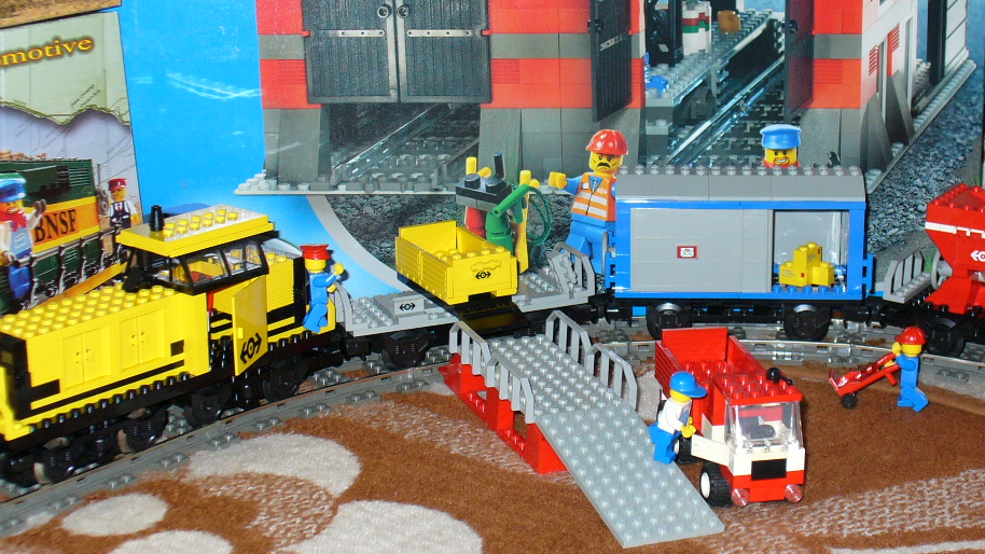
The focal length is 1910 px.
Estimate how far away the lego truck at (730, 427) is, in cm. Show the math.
Edges: (723, 326), (723, 505)
True span ≈ 8.2 cm
Apparent span = 505 - 326 = 179 px
Distance = focal length · true span / apparent span = 1910 · 8.2 / 179 = 87.5 cm
